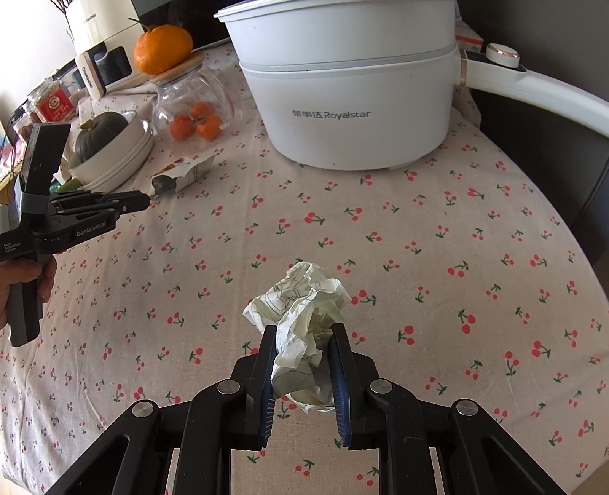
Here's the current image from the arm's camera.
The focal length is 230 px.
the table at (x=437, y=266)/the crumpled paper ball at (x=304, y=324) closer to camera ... The crumpled paper ball
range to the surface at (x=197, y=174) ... 0.31 m
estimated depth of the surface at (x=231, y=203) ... 0.28 m
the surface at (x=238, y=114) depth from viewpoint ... 0.34 m
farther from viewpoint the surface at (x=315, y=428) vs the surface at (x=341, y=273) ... The surface at (x=341, y=273)
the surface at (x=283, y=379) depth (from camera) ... 0.09 m
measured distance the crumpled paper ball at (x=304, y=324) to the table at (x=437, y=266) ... 0.14 m
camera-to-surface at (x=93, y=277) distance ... 0.27 m
